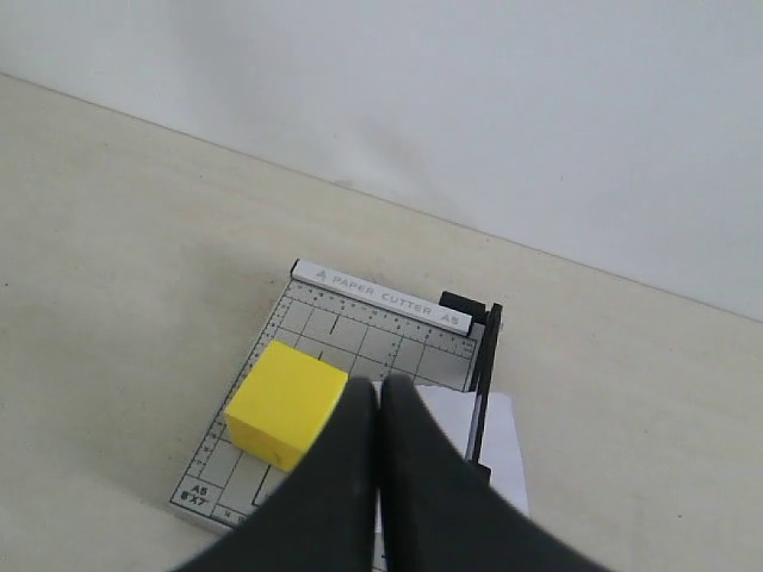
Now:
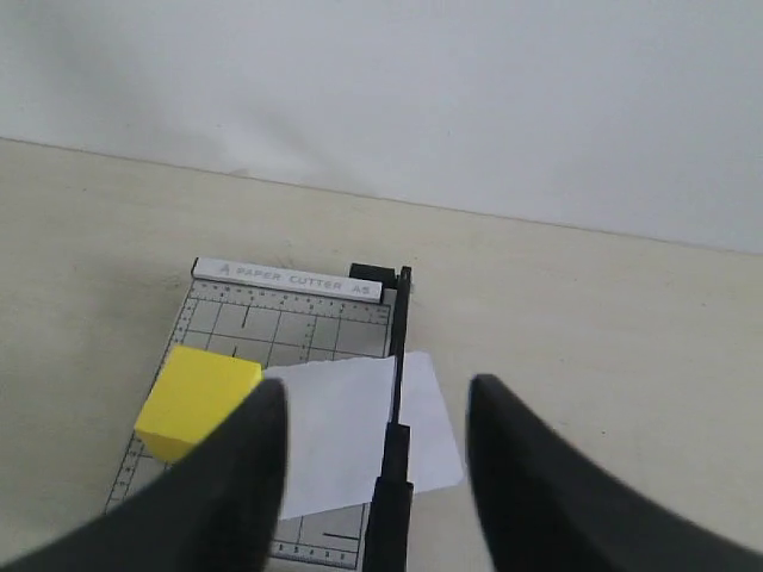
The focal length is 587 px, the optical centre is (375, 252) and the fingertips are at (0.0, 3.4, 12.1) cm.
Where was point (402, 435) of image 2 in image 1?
[482, 476]
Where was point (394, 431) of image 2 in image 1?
[474, 471]
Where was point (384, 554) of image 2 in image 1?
out of view
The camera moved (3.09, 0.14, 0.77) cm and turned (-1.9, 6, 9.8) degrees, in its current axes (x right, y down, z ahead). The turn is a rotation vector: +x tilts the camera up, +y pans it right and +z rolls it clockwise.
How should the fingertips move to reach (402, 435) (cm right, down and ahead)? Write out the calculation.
Match in image 1: (482, 476)
Lens distortion: small
With the camera's turn undone = (482, 476) rotated by (1.9, -6, -9.8) degrees = (453, 435)
Parallax in x = 453 - 402 = 51 px
Pixels from centre = 453 - 375 = 78 px
Depth = (focal length * move right - pixels from centre * move ahead) / parallax = (587 * 3.09 - 78 * 0.77) / 51 = (1813.83 - 60.06) / 51 = 1753.77 / 51 = 34.4 cm
Right of the camera = (x - centre x) * depth / focal length = (402 - 375) * 34.4 / 587 = 1.6 cm
Down from the camera = (y - centre y) * depth / focal length = (435 - 252) * 34.4 / 587 = 10.7 cm
Offset = (right, down, depth) - fingertips = (1.6, 10.7, 34.4) - (0.0, 3.4, 12.1) = (1.6, 7.3, 22.3) cm
Between the fingers? no
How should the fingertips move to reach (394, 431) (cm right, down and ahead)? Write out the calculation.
Match in image 1: (474, 471)
Lens distortion: small
With the camera's turn undone = (474, 471) rotated by (1.9, -6, -9.8) degrees = (444, 432)
Parallax in x = 444 - 394 = 50 px
Pixels from centre = 444 - 375 = 69 px
Depth = (focal length * move right - pixels from centre * move ahead) / parallax = (587 * 3.09 - 69 * 0.77) / 50 = (1813.83 - 53.13) / 50 = 1760.7 / 50 = 35.2 cm
Right of the camera = (x - centre x) * depth / focal length = (394 - 375) * 35.2 / 587 = 1.1 cm
Down from the camera = (y - centre y) * depth / focal length = (431 - 252) * 35.2 / 587 = 10.7 cm
Offset = (right, down, depth) - fingertips = (1.1, 10.7, 35.2) - (0.0, 3.4, 12.1) = (1.1, 7.3, 23.1) cm
Between the fingers? no
